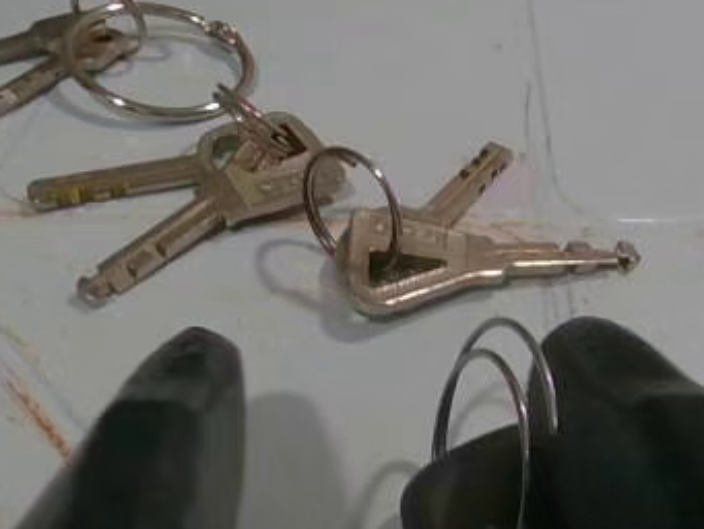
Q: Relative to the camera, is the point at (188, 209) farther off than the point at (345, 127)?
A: no
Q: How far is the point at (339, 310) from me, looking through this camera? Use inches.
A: 5.5 inches
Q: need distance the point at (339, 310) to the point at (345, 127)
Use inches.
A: 2.1 inches
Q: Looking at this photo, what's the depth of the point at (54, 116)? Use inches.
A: 6.8 inches
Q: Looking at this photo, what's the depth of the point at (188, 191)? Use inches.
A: 6.3 inches
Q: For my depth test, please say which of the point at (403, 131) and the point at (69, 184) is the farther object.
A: the point at (403, 131)
